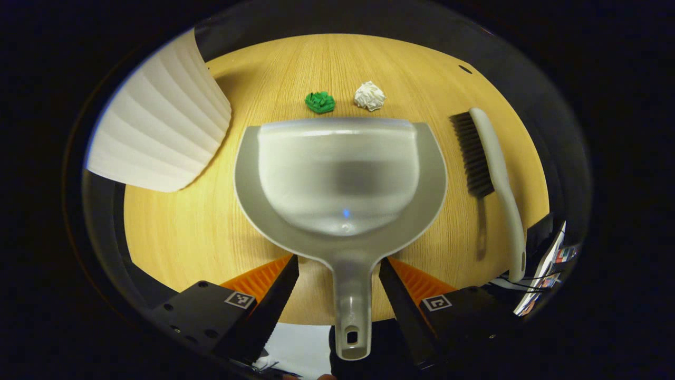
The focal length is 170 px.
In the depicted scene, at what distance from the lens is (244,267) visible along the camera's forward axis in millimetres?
152

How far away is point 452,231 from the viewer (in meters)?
0.163

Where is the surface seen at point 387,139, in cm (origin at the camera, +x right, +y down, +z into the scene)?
(5.4, -6.6, 16.8)

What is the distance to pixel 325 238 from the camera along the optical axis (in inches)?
5.61

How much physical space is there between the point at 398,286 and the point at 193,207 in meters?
0.249

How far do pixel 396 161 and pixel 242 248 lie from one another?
0.199m

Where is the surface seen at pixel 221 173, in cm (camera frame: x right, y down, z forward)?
(-14.3, -2.6, 17.3)

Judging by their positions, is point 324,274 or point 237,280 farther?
point 324,274

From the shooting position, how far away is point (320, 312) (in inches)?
5.66

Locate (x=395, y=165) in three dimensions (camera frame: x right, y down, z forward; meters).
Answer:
(0.060, -0.031, 0.165)

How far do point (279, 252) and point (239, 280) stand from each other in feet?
0.229

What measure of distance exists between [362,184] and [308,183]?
5.2 centimetres

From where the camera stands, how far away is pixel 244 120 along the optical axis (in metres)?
0.187

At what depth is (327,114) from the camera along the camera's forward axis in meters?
0.189

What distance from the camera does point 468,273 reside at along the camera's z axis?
152 mm

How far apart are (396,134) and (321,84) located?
0.139 metres

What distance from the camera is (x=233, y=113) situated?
0.188 metres

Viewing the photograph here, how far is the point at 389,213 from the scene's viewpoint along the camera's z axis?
0.157m

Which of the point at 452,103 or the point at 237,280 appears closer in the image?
the point at 237,280

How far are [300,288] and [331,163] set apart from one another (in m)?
0.153
